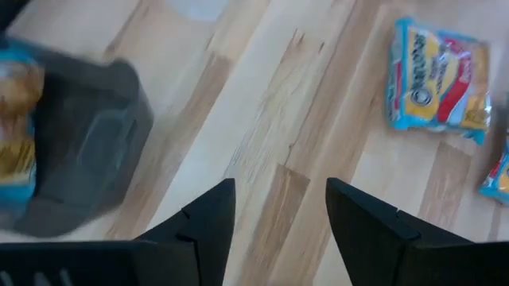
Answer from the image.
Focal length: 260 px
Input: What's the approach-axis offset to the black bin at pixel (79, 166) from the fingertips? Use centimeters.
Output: approximately 13.5 cm
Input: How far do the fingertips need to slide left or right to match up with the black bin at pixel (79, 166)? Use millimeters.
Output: left: 187 mm
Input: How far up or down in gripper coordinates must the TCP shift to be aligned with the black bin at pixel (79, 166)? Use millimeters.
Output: down: 51 mm
